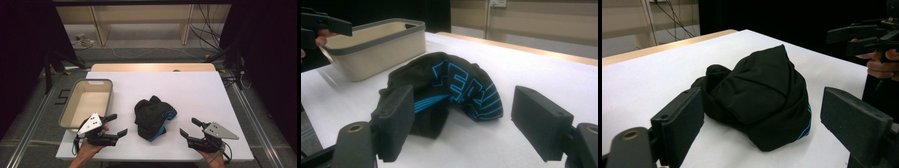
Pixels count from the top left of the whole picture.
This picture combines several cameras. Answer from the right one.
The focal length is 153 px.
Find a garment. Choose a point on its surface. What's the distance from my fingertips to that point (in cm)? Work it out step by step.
Where the fingertips would meet: pixel (763, 94), depth: about 11.4 cm
Garment: pixel (759, 94), depth: about 20.6 cm
Forward = object depth - fingertip depth = 20.6 - 11.4 = 9.2 cm
Right of the fingertips: about 0.3 cm
Down from the fingertips: about 0.7 cm
Straight-line distance = sqrt(forward^2 + right^2 + down^2) = sqrt(9.2^2 + 0.3^2 + 0.7^2) = 9.2 cm
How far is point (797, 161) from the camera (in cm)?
21.0
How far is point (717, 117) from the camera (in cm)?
22.9
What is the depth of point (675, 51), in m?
0.451
